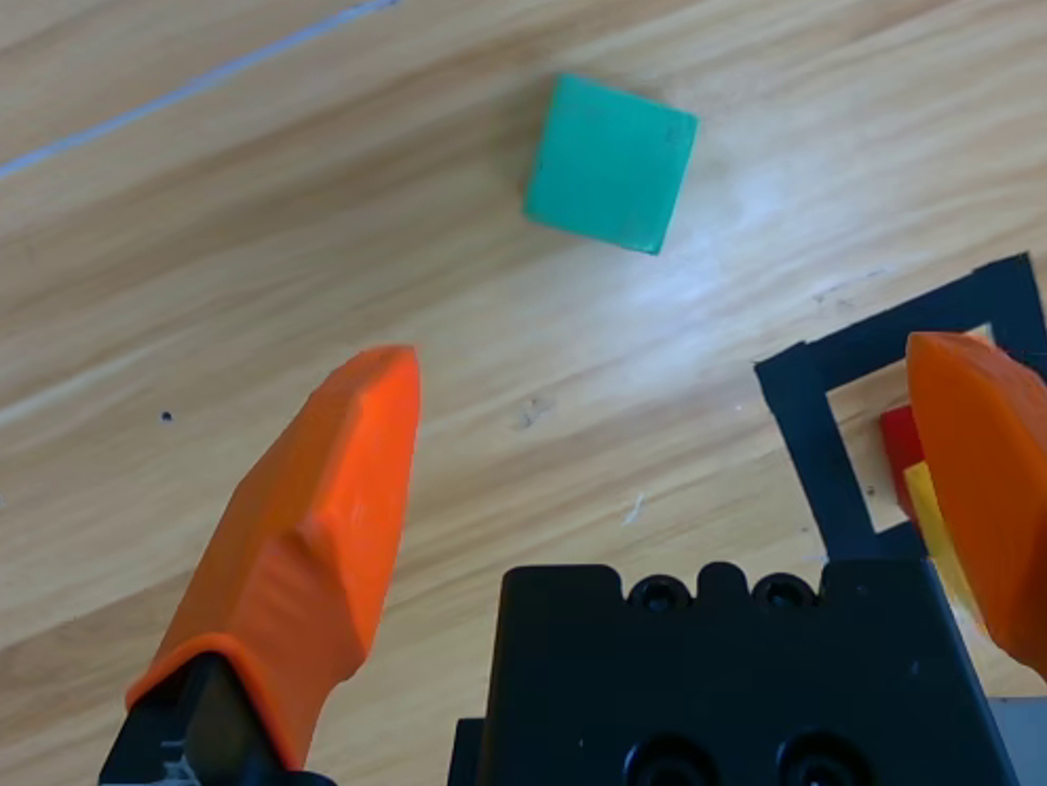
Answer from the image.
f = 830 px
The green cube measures 4.1 cm across.
